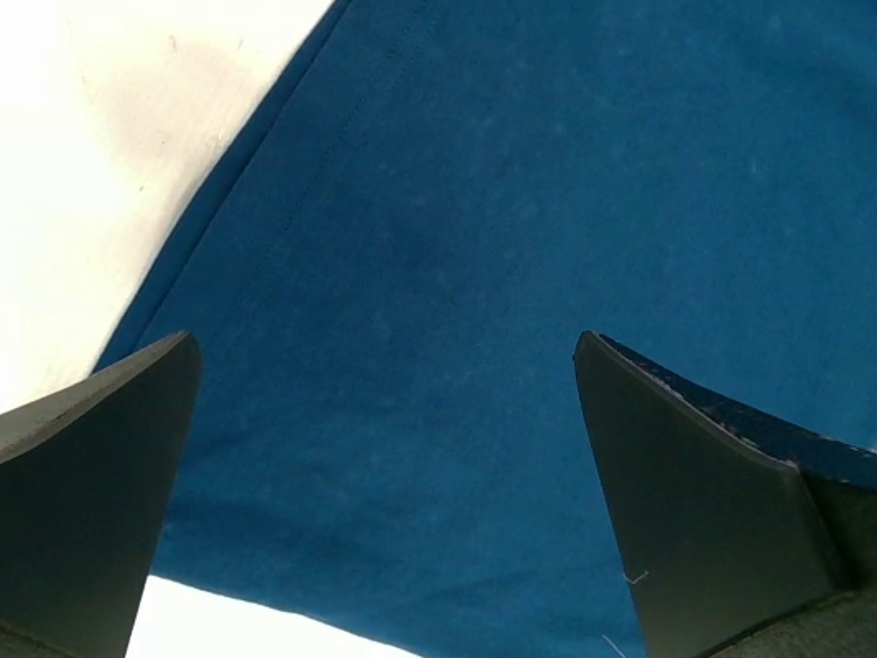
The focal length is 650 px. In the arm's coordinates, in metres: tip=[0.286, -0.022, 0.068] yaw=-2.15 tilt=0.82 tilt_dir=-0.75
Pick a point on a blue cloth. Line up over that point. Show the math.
Blue cloth: pixel (553, 232)
Where the gripper would land: (355, 311)
Gap right in the picture ~ 0.067 m
Gap up in the picture ~ 0.025 m
Picture right, in the arm's axes = (cos(yaw), sin(yaw)) = (cos(-2.15), sin(-2.15)) = (-0.547, -0.837)
Picture up, in the arm's axes = (-sin(yaw), cos(yaw)) = (0.837, -0.547)
Move = gap right * picture right + gap up * picture up = 0.067 * (-0.547, -0.837) + 0.025 * (0.837, -0.547) = (-0.016, -0.070) m
New position = tip + move = (0.286, -0.022) + (-0.016, -0.070) = (0.270, -0.092) m
Length of the move = sqrt((-0.016)**2 + (-0.070)**2) = 0.072 m
Already lined up (within 0.02 m)? 0.072 >= 0.02, so no
